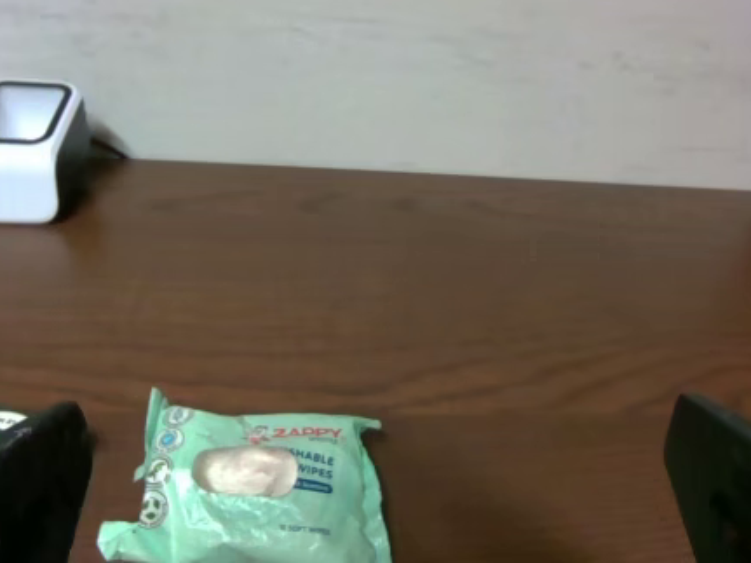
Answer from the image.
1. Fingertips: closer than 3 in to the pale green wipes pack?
No
